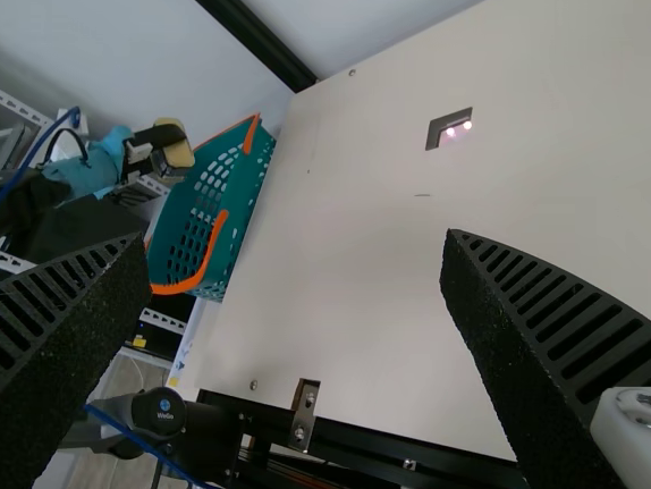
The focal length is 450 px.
(1) What's the camera's distance to the spot at (463,287)?
A: 46.2 centimeters
B: 17.5 centimeters
C: 28.5 centimeters
D: 10.8 centimeters
Solution: D: 10.8 centimeters
(2) Tell me the distance between the spot at (470,272) and the spot at (250,365).
A: 18.7 centimeters
B: 58.7 centimeters
C: 33.2 centimeters
D: 103.8 centimeters
Solution: B: 58.7 centimeters
(3) distance camera the spot at (191,424)
A: 258.6 centimeters
B: 120.3 centimeters
C: 26.0 centimeters
D: 55.9 centimeters
Solution: D: 55.9 centimeters
(4) Depth order question: does the spot at (250,365) come after the spot at (470,272) going away from the camera?
A: Yes
B: No
Solution: A: Yes
(5) Of the spot at (79,201) and the spot at (277,289), which sits deeper in the scene?
A: the spot at (277,289)
B: the spot at (79,201)
Solution: B: the spot at (79,201)
(6) depth from camera for the spot at (115,93)
A: 116.7 centimeters
B: 454.1 centimeters
C: 230.2 centimeters
Solution: A: 116.7 centimeters
(7) dist the spot at (79,201) to the spot at (463,287)?
A: 142.7 centimeters
B: 222.9 centimeters
Solution: A: 142.7 centimeters
